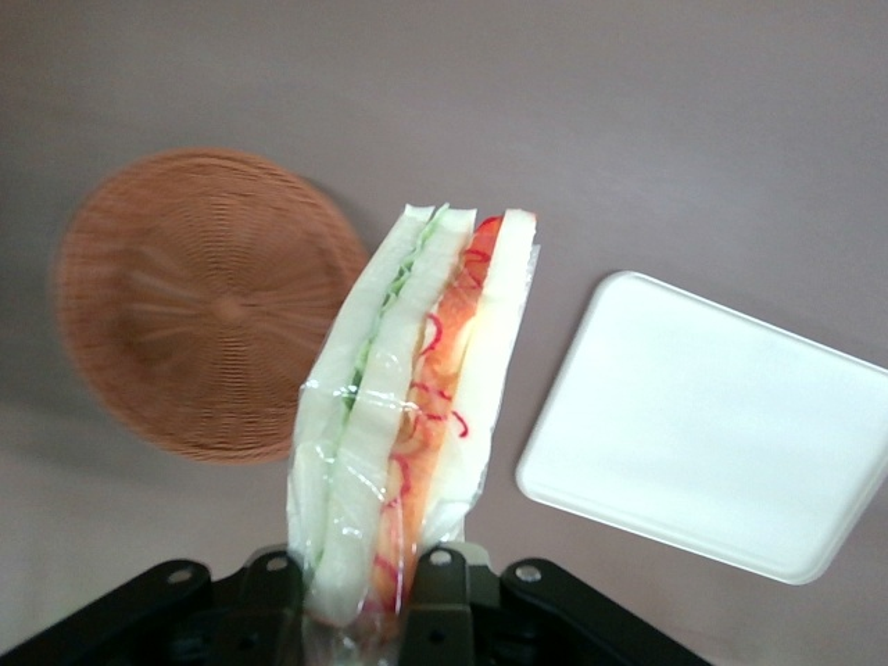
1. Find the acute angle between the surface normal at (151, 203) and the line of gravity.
approx. 59 degrees
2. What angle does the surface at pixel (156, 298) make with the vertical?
approx. 89 degrees
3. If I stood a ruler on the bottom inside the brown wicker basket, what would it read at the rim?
approx. 0.042 m
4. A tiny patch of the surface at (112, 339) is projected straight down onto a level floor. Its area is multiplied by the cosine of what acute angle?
approx. 55 degrees
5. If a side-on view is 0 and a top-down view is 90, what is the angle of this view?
approx. 77 degrees
